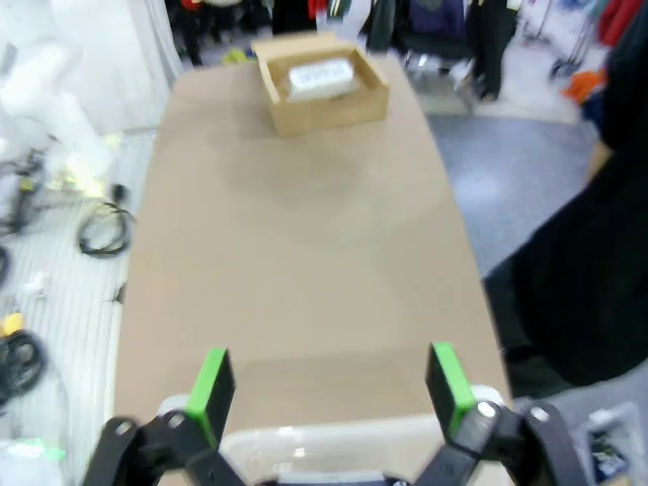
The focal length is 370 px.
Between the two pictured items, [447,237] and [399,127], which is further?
[399,127]

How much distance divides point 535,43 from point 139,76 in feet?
11.743

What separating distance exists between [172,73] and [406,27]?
149.7 centimetres

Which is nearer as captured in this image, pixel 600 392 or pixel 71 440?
pixel 71 440

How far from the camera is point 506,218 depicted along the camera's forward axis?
5.796ft

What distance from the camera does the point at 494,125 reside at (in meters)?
2.127

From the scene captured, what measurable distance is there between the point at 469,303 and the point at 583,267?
0.681 feet

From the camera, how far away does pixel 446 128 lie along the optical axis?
208.7 centimetres

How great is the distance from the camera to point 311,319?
54.1 cm

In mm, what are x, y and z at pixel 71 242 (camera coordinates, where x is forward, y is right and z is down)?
(764, -628, -20)

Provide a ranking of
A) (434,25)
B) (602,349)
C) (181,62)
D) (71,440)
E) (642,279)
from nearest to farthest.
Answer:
(642,279) < (602,349) < (71,440) < (434,25) < (181,62)

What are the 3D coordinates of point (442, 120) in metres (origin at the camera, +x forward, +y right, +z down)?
(2.119, 0.731, -0.805)

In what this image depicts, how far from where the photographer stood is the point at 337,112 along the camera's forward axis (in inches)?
28.47

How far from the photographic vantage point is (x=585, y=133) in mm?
2188

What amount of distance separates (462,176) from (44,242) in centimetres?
189.9

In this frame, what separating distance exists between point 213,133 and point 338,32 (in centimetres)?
231.8

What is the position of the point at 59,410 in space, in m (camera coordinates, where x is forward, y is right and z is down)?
(0.560, -0.541, 0.325)

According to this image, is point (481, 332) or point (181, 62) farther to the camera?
point (181, 62)

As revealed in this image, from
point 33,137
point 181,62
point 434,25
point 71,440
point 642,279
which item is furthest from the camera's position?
point 181,62

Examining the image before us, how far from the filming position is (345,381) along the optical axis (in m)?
0.495

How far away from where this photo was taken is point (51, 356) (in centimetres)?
62.1

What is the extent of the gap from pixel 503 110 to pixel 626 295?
222.3cm

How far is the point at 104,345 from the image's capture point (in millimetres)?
642
